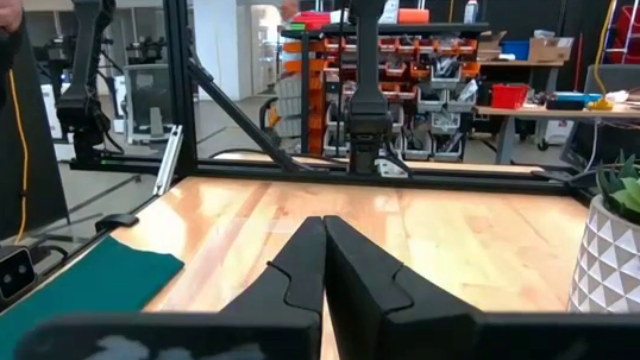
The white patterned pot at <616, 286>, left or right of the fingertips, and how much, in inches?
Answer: 9.6in right
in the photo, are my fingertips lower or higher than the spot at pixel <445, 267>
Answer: higher
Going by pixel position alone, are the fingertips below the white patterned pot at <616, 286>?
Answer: no
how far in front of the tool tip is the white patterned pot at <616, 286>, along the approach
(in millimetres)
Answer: 147mm
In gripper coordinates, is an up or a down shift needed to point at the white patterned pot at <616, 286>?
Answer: down
